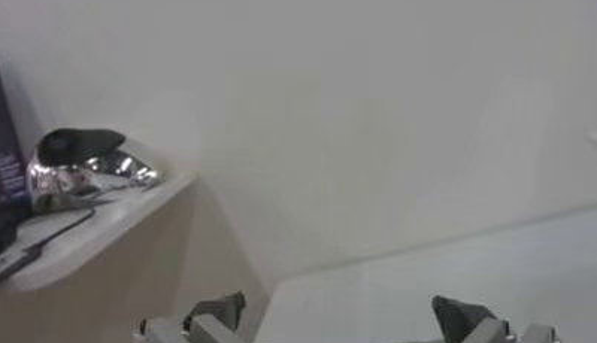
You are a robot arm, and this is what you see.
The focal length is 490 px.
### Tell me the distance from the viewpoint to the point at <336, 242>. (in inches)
28.8 in, roughly.

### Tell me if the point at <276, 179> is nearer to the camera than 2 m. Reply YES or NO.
YES

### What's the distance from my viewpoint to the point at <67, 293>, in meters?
0.847 m or so.

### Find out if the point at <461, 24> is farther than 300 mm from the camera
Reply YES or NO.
YES

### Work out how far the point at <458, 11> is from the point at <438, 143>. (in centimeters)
Best guess: 17.4 cm.

